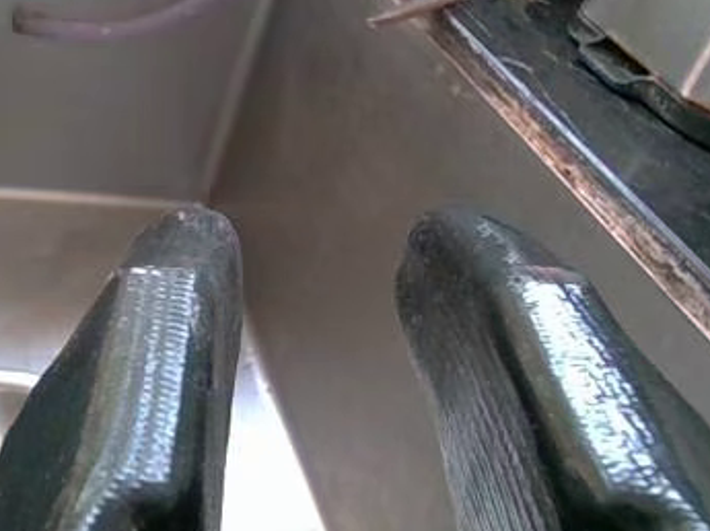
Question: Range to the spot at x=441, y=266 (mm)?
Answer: 88 millimeters

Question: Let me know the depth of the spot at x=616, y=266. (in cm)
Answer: 25.4 centimeters

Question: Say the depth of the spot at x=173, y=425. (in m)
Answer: 0.061 meters

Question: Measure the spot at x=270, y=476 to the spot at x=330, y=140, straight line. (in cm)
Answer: 17.0 centimeters

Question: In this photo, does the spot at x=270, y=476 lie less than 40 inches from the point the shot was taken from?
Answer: yes

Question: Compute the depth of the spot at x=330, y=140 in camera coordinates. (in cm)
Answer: 40.3 centimeters

